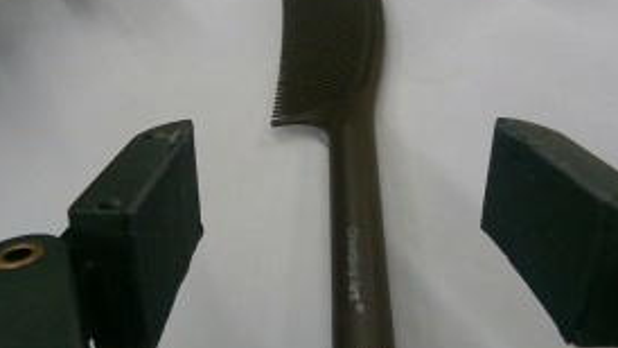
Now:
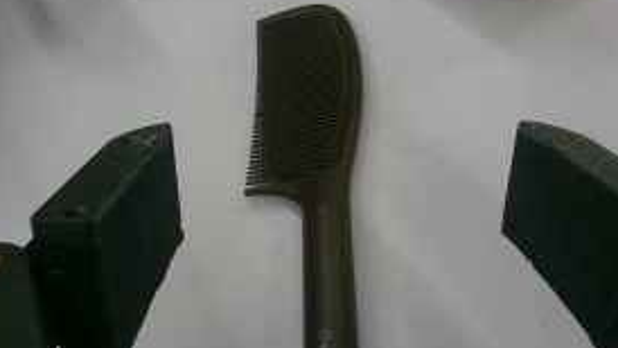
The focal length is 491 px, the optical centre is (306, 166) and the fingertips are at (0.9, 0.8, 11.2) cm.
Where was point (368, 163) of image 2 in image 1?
[391, 95]
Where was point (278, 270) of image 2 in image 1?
[305, 192]
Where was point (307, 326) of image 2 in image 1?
[334, 239]
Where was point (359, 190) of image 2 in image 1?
[383, 119]
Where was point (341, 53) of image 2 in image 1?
[364, 0]
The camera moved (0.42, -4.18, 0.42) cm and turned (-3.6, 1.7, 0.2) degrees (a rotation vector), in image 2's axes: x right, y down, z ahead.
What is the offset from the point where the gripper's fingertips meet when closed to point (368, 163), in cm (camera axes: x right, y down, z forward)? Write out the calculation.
In image 1: (391, 95)
Lens distortion: small
Corrected for the turn = (391, 95) rotated by (3.6, -1.7, -0.2) degrees = (377, 63)
Disparity in y = 63 - 163 = -100 px
Pixels from centre = 63 - 166 = -103 px
Depth = (focal length * move down - pixels from centre * move ahead) / disparity = (491 * (-4.18) - (-103) * 0.42) / (-100) = (-2052.38 - (-43.26)) / (-100) = -2009.12 / (-100) = 20.1 cm
Right of the camera = (x - centre x) * depth / focal length = (368 - 306) * 20.1 / 491 = 2.5 cm
Down from the camera = (y - centre y) * depth / focal length = (163 - 166) * 20.1 / 491 = -0.1 cm
From the fingertips = (right, down, depth) - fingertips = (2.5, -0.1, 20.1) - (0.9, 0.8, 11.2) = (1.6, -0.9, 8.9) cm
Is that point where the fingertips would close? no
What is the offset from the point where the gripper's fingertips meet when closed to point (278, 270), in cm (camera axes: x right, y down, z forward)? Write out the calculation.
In image 1: (305, 192)
Lens distortion: small
Corrected for the turn = (305, 192) rotated by (3.6, -1.7, -0.2) degrees = (290, 161)
Disparity in y = 161 - 270 = -109 px
Pixels from centre = 161 - 166 = -5 px
Depth = (focal length * move down - pixels from centre * move ahead) / disparity = (491 * (-4.18) - (-5) * 0.42) / (-109) = (-2052.38 - (-2.1)) / (-109) = -2050.28 / (-109) = 18.8 cm
Right of the camera = (x - centre x) * depth / focal length = (278 - 306) * 18.8 / 491 = -1.1 cm
Down from the camera = (y - centre y) * depth / focal length = (270 - 166) * 18.8 / 491 = 4.0 cm
From the fingertips = (right, down, depth) - fingertips = (-1.1, 4.0, 18.8) - (0.9, 0.8, 11.2) = (-2.0, 3.2, 7.6) cm
Is that point where the fingertips would close? no
